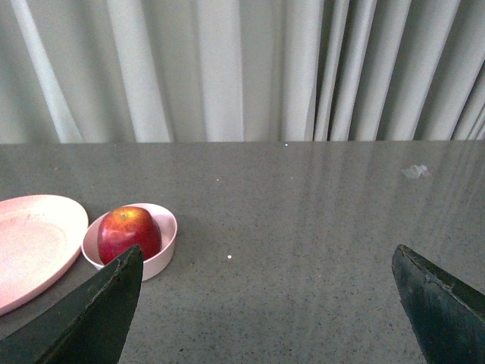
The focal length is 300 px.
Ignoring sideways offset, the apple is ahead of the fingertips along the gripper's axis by 0.21 meters.
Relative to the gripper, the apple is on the left.
